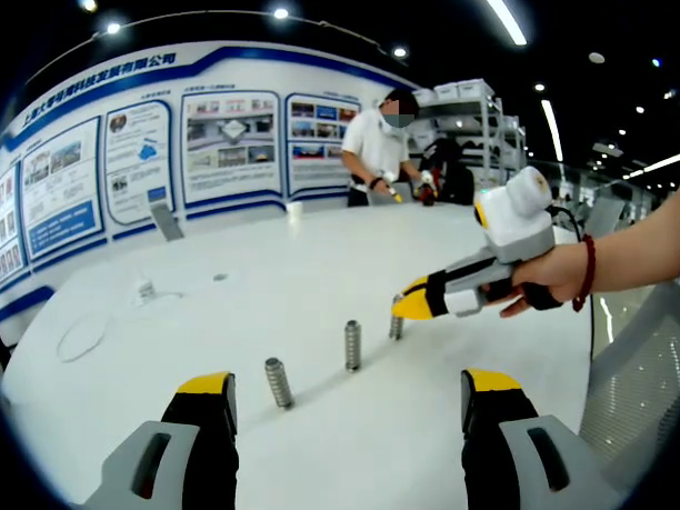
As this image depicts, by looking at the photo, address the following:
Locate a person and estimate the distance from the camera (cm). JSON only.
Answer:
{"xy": [380, 146], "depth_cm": 140.6}

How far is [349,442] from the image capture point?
0.14m

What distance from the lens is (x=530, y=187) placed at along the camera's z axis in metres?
0.13

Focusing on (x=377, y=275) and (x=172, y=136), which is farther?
(x=172, y=136)

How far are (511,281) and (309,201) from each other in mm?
2444

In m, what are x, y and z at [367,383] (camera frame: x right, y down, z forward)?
(0.026, 0.125, 0.204)

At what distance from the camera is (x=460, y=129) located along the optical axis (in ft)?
9.64

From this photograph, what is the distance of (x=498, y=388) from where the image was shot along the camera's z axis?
72mm

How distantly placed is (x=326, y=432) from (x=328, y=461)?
0.03 m

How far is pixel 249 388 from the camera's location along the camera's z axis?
195mm

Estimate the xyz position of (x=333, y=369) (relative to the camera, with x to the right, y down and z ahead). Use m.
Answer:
(-0.007, 0.119, 0.225)

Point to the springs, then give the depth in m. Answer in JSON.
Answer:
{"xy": [278, 382], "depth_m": 0.164}

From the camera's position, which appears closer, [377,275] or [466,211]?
[377,275]

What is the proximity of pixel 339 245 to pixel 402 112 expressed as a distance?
1.10 m

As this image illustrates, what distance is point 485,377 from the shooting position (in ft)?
0.27

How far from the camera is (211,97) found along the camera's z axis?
154.3 cm

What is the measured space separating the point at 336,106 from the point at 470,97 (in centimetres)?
146.7

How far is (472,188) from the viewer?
2.06 meters

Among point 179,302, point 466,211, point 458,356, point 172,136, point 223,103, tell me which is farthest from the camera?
point 223,103
